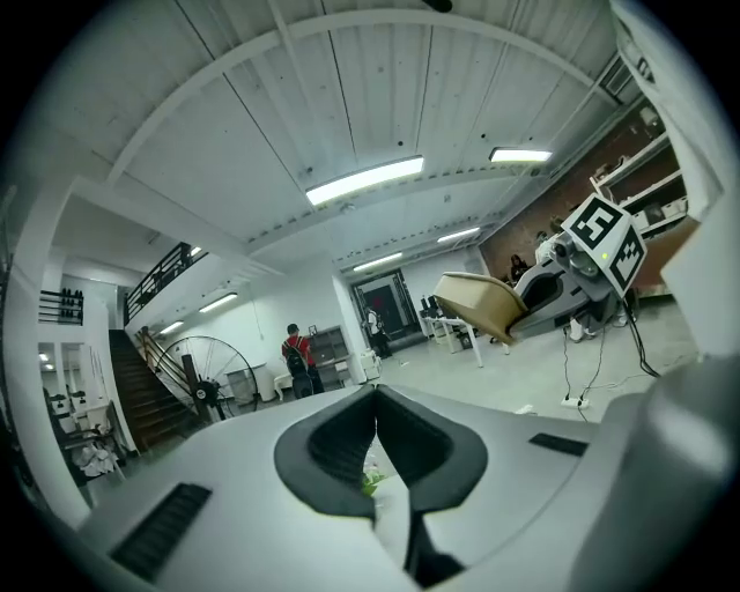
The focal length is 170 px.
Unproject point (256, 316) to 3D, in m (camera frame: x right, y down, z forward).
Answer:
(-2.574, 0.445, 3.459)

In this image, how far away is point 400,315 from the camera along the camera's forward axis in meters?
4.688

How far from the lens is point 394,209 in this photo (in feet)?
9.385

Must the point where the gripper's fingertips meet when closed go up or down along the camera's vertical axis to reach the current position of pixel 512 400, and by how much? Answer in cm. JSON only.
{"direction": "down", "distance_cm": 97.0}

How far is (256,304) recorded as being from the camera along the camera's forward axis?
11.456 feet

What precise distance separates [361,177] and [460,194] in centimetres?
241.6

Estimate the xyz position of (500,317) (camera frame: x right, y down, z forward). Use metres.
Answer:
(0.167, 0.028, 0.197)

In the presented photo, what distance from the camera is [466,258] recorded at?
4.824 m

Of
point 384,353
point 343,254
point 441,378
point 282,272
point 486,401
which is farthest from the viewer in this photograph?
point 384,353

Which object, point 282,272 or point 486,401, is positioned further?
point 282,272

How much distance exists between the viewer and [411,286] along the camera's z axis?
15.487 ft

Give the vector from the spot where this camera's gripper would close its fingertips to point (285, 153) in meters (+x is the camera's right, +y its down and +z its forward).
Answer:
(-0.827, -1.406, 1.161)

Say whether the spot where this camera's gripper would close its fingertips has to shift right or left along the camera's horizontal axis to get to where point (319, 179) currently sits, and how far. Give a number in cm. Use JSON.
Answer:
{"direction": "left", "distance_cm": 61.0}

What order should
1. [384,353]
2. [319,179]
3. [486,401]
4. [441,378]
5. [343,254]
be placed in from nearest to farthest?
[486,401]
[319,179]
[441,378]
[343,254]
[384,353]

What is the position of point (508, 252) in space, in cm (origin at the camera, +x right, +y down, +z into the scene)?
(397.7, -127.8, 426.5)

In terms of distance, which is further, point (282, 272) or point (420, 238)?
point (420, 238)

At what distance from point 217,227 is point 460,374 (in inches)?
156.01

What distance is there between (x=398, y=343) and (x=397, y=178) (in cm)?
402.6

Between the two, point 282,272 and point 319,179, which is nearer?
point 319,179

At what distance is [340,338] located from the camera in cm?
334.1

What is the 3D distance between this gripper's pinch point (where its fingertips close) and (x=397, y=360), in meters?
4.444

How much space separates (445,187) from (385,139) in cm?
132.4

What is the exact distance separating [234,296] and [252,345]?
3.800 ft

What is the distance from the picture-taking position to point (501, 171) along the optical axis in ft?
7.347

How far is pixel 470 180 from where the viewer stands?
7.366 ft

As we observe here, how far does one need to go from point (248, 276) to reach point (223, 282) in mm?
546

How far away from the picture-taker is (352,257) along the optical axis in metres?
4.193
